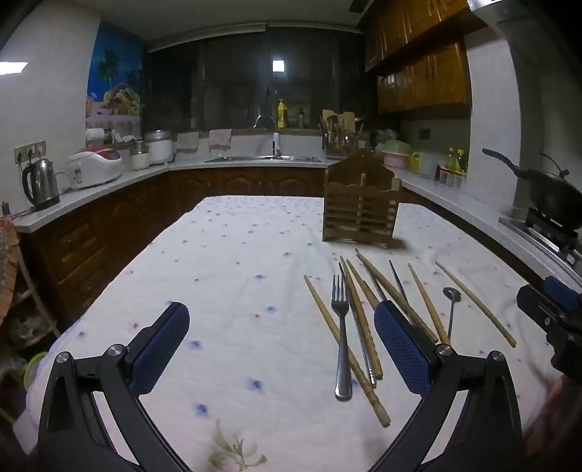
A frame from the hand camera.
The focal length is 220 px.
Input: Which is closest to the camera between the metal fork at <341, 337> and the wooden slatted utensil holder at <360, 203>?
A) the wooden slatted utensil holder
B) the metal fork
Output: B) the metal fork
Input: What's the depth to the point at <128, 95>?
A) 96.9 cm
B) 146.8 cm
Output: B) 146.8 cm
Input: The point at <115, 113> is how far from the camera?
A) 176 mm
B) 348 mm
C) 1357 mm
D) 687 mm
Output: C) 1357 mm
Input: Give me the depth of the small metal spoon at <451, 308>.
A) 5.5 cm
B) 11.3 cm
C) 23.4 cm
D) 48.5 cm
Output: C) 23.4 cm
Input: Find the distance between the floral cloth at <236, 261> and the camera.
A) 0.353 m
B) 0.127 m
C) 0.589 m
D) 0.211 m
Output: A) 0.353 m
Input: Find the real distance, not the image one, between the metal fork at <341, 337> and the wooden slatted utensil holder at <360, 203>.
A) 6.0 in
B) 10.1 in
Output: B) 10.1 in
